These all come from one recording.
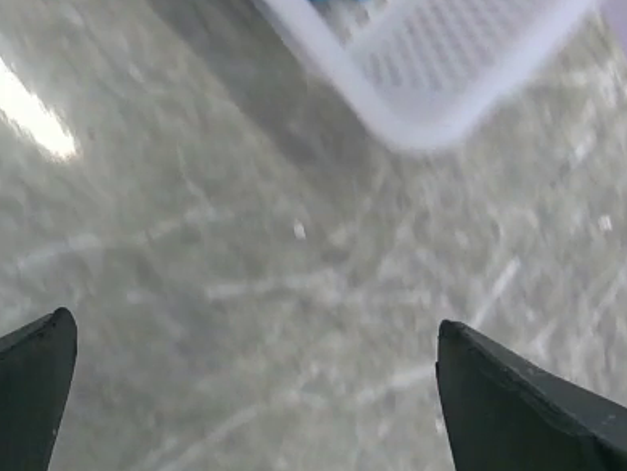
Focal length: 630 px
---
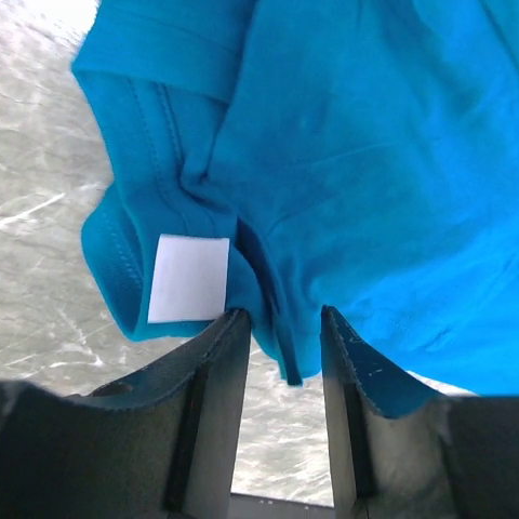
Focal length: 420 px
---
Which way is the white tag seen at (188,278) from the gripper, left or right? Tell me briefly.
Easy: left.
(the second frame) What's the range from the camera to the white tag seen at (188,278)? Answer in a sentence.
Its depth is about 14.2 centimeters.
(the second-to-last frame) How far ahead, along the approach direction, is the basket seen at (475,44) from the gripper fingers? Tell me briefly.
20.2 centimeters from the fingertips.
